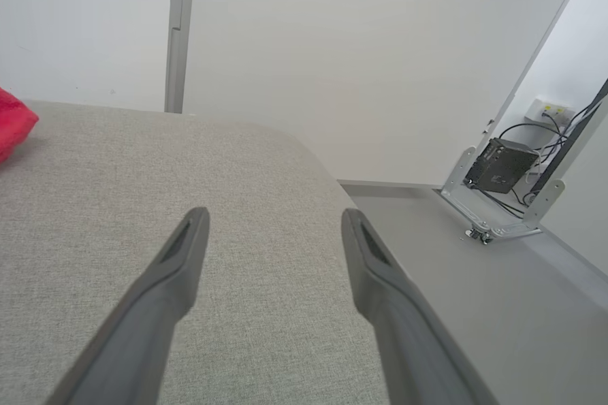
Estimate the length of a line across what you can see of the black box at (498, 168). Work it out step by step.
Real size ≈ 20.9 cm
Edge pixels: (484, 190), (517, 143)
Apparent size = √((517 − 484)² + (190 − 143)²) = 57 px
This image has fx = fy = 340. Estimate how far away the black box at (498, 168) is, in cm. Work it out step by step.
Distance from the camera = focal length × real size / apparent size = 340 × 20.9 / 57 = 124.7 cm
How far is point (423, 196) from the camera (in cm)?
119.3
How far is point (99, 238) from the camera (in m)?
0.255
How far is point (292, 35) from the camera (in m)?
0.724
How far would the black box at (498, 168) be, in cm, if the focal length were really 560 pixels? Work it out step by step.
Distance from the camera = focal length × real size / apparent size = 560 × 20.9 / 57 = 205.3 cm
